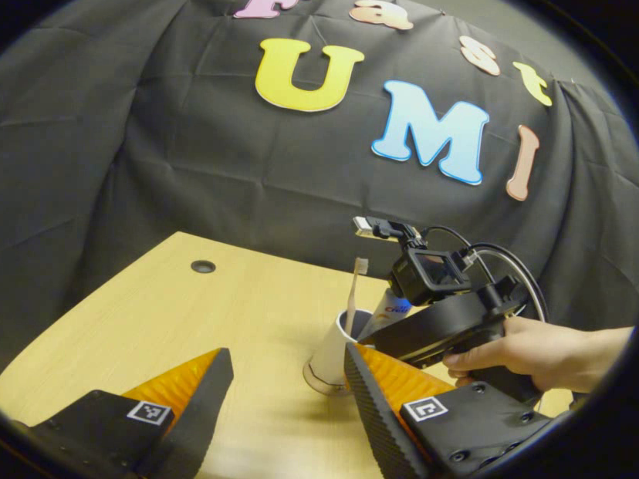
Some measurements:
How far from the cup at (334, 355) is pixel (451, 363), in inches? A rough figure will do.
Estimated: 6 in.

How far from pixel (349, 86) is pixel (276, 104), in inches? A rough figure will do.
Estimated: 10 in.

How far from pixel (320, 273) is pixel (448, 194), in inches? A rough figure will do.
Estimated: 21 in.

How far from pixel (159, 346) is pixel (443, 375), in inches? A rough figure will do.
Estimated: 21 in.

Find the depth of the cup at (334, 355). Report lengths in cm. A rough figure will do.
I'd estimate 31 cm.

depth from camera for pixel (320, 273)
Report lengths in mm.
It's 708 mm away.

